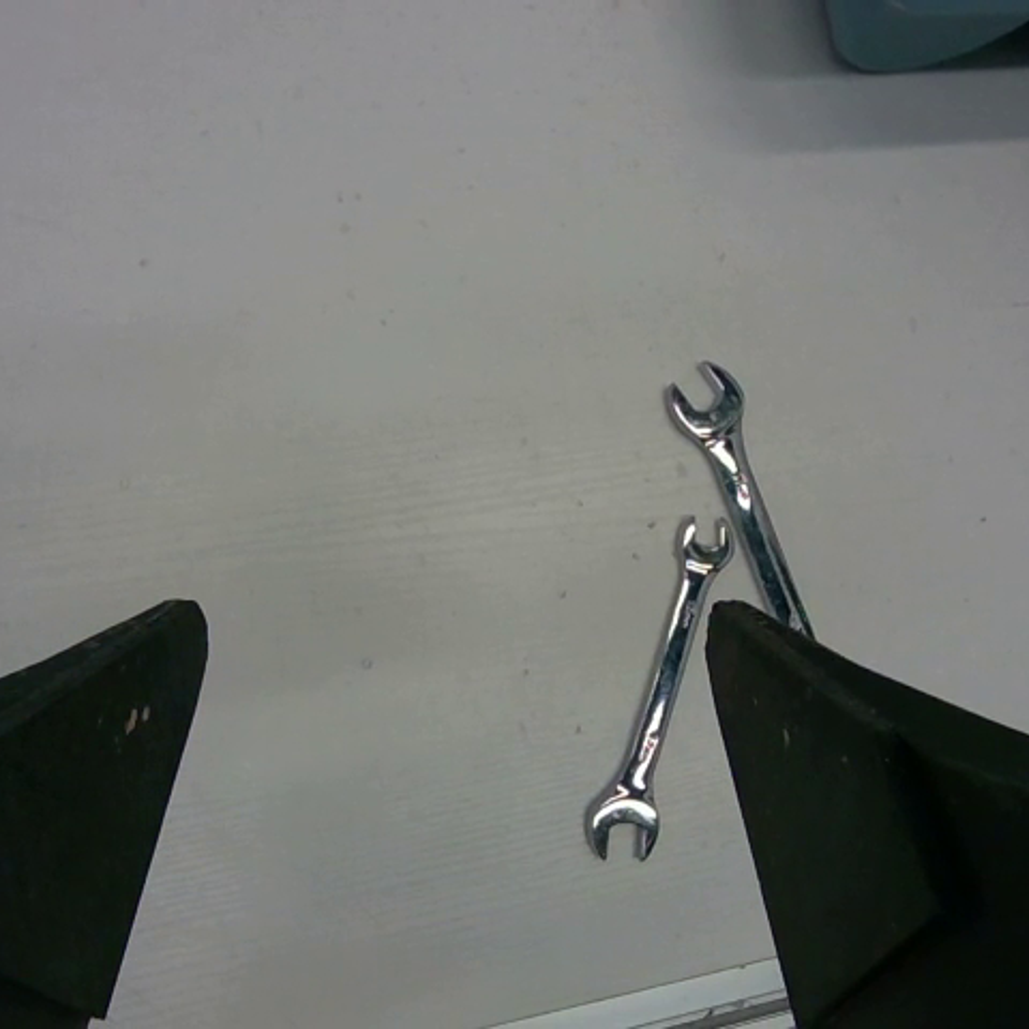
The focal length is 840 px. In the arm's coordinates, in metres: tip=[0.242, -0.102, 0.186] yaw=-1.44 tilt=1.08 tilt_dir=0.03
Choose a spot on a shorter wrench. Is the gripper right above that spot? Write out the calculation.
Shorter wrench: pixel (624, 802)
Spot straight below the gripper: (391, 654)
Gap right in the picture ≈ 0.094 m
Gap up in the picture ≈ -0.060 m
Picture right, in the arm's axes = (cos(yaw), sin(yaw)) = (cos(-1.44), sin(-1.44)) = (0.130, -0.991)
Picture up, in the arm's axes = (-sin(yaw), cos(yaw)) = (0.991, 0.130)
Move = gap right × picture right + gap up × picture up = 0.094 × (0.130, -0.991) + (-0.060) × (0.991, 0.130) = (-0.047, -0.101) m
New position = tip + move = (0.242, -0.102) + (-0.047, -0.101) = (0.195, -0.203) m
Length of the move = √((-0.047)² + (-0.101)²) = 0.111 m
Lined up (within 0.02 m)? 0.111 ≥ 0.02, so no
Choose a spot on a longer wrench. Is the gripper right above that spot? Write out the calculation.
Longer wrench: pixel (717, 427)
Spot straight below the gripper: (391, 654)
Gap right in the picture ≈ 0.142 m
Gap up in the picture ≈ 0.099 m
Picture right, in the arm's axes = (cos(yaw), sin(yaw)) = (cos(-1.44), sin(-1.44)) = (0.130, -0.991)
Picture up, in the arm's axes = (-sin(yaw), cos(yaw)) = (0.991, 0.130)
Move = gap right × picture right + gap up × picture up = 0.142 × (0.130, -0.991) + 0.099 × (0.991, 0.130) = (0.117, -0.128) m
New position = tip + move = (0.242, -0.102) + (0.117, -0.128) = (0.359, -0.230) m
Length of the move = √(0.117² + (-0.128)²) = 0.173 m
Lined up (within 0.02 m)? 0.173 ≥ 0.02, so no
